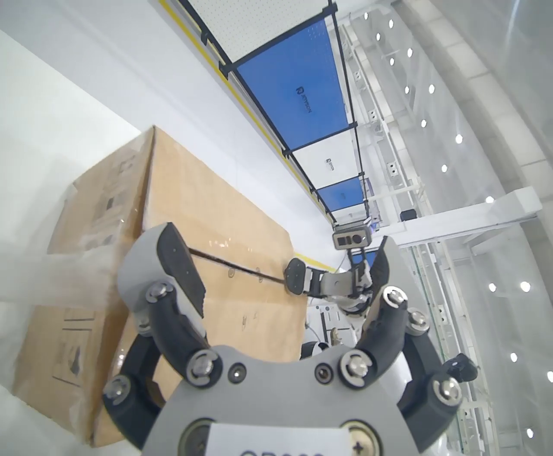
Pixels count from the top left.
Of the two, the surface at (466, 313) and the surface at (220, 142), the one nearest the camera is the surface at (220, 142).
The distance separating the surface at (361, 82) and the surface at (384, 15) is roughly 3.0 m.
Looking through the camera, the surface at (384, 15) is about 7.1 m away.
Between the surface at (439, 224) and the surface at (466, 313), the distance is 3.3 m.
